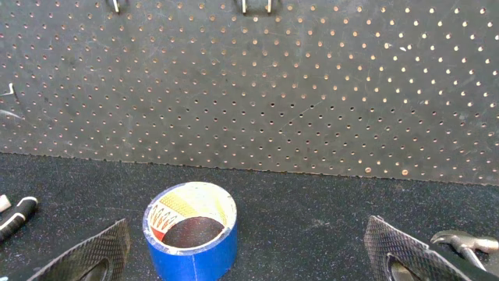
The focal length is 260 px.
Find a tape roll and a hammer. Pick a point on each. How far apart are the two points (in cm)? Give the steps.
Tape roll: pixel (189, 226), depth ~ 29.2 cm
Hammer: pixel (465, 243), depth ~ 25.7 cm
Gap across the image ~ 28.7 cm
Depth gap = 29.2 - 25.7 = 3.5 cm
Total distance = sqrt(gap across the image**2 + depth gap**2) = sqrt(28.7**2 + 3.5**2) = 28.9 cm
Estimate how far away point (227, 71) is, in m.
0.325
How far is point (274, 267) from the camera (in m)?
0.250
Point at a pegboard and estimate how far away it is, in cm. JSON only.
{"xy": [326, 87], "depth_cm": 31.9}
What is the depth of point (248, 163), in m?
0.382
